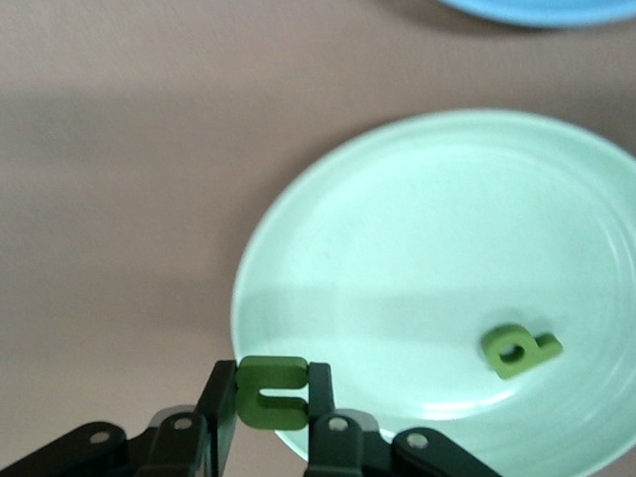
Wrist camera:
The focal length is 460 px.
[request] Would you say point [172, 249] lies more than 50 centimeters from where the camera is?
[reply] No
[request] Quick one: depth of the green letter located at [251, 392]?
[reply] The depth is 14.4 centimeters.
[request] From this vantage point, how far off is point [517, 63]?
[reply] Its depth is about 18.8 centimeters.
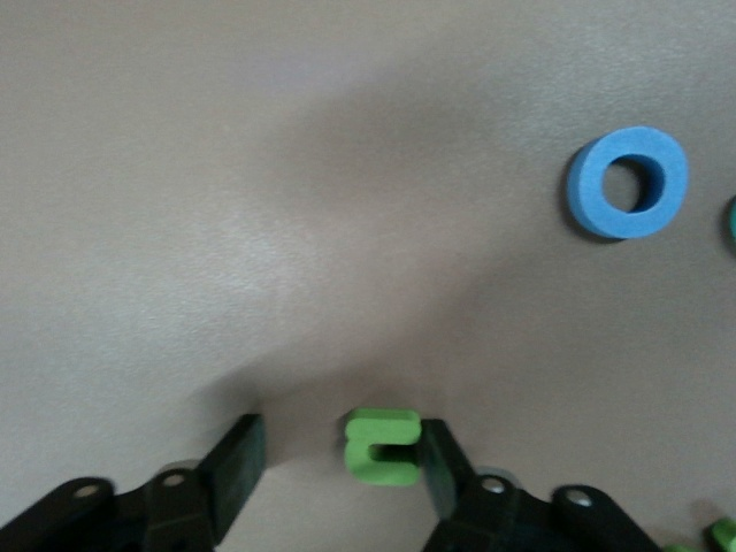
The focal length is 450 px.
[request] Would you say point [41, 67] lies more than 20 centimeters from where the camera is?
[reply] No
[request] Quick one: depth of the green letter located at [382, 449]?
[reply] The depth is 15.0 centimeters.
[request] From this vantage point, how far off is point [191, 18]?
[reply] Its depth is about 13.2 centimeters.
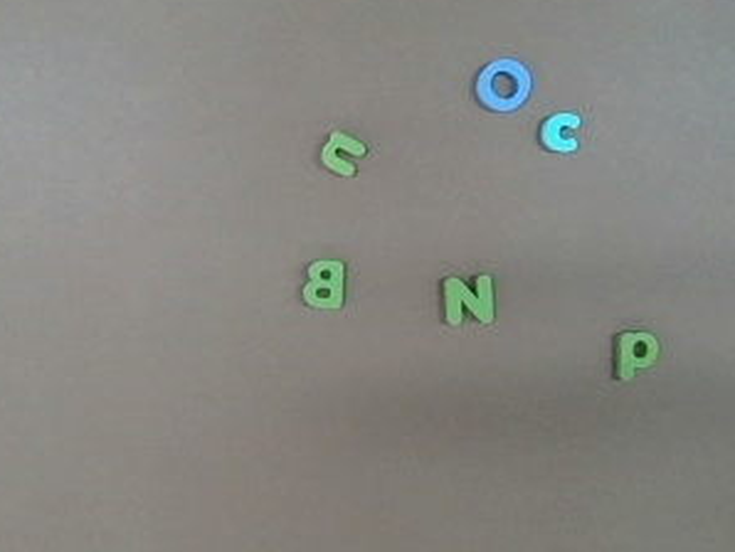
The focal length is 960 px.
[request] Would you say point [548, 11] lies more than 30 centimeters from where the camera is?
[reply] Yes
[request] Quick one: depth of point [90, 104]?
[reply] The depth is 60.1 centimeters.
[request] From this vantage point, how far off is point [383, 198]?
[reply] Its depth is about 63.2 centimeters.
